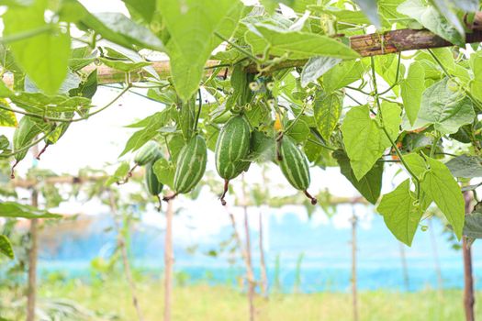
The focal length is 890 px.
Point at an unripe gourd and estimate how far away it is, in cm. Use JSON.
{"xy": [232, 150], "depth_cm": 108.3}
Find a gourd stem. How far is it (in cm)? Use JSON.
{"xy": [388, 134], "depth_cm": 113.7}
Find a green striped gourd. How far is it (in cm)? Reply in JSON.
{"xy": [295, 166], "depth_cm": 107.8}
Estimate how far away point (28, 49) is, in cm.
83.6
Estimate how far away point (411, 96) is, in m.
1.127
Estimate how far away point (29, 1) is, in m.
0.824
